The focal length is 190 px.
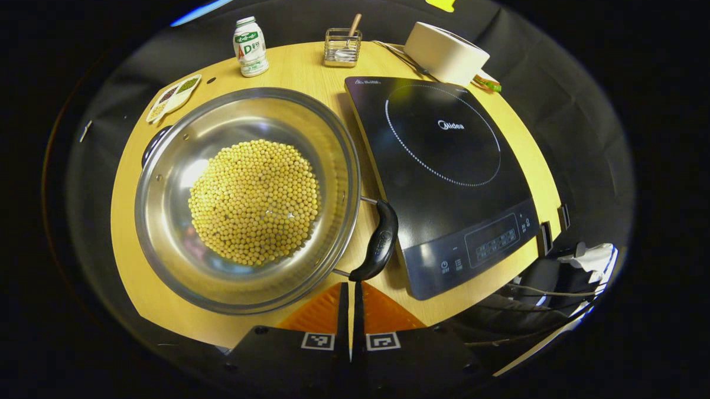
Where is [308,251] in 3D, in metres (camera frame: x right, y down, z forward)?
(-0.050, 0.064, 0.191)

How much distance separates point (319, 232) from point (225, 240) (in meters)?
0.117

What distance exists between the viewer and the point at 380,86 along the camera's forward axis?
0.236 metres

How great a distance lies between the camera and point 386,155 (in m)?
0.202

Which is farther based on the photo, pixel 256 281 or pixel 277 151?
pixel 277 151

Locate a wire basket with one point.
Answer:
[343,46]

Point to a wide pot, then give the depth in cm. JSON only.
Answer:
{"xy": [248, 198], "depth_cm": 20.0}

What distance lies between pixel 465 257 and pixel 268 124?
30.3 centimetres

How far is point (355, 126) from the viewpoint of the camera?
27.1 cm

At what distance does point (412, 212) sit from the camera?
0.608 ft

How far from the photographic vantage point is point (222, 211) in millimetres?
190

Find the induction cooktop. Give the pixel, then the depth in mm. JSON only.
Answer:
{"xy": [443, 171], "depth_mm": 206}

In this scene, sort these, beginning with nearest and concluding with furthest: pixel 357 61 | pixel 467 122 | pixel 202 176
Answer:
pixel 202 176 → pixel 467 122 → pixel 357 61

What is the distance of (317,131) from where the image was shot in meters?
0.199

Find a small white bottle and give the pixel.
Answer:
(250, 46)

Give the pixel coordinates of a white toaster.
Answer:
(445, 52)

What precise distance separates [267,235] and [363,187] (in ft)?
0.436

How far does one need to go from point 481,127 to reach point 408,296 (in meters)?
0.308

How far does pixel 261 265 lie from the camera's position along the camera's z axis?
0.181 metres

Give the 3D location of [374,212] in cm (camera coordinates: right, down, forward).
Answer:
(2.4, 1.8, 23.0)

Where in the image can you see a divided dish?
(173, 97)

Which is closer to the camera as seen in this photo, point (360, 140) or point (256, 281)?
point (256, 281)

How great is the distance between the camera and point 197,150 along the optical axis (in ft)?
0.613
